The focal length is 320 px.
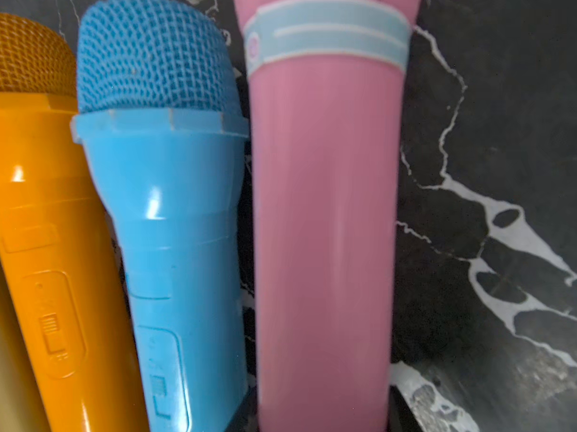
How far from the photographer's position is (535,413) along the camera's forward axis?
8.8 centimetres

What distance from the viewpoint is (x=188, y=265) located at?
9.8cm

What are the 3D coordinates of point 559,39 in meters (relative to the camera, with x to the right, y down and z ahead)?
(0.073, -0.045, 0.079)

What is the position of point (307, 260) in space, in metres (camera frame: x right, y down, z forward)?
(0.004, 0.009, 0.067)

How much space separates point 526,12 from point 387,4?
0.050m

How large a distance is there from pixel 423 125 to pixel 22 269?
0.147 m

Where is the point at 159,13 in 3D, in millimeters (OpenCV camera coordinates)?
(-33, -50, 91)

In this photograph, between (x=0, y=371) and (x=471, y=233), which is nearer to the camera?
(x=471, y=233)

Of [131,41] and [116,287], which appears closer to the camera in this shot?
[131,41]

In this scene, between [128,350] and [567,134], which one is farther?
[128,350]

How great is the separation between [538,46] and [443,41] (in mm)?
25

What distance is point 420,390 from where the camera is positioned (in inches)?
4.06

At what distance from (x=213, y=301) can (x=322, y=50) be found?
7.4 cm

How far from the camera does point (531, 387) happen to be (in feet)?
0.289

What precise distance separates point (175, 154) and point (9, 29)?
0.085 metres

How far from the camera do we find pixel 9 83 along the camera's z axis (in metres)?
0.118

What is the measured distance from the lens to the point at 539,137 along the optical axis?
0.082 meters

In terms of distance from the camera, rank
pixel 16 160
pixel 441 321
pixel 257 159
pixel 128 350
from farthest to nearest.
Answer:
pixel 128 350, pixel 16 160, pixel 441 321, pixel 257 159

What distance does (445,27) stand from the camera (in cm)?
9.1

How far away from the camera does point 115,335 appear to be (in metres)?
0.138

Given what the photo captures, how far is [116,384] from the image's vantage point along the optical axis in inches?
5.36

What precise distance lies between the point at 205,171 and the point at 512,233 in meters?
0.091

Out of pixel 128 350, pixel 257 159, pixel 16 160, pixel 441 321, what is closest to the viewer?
pixel 257 159
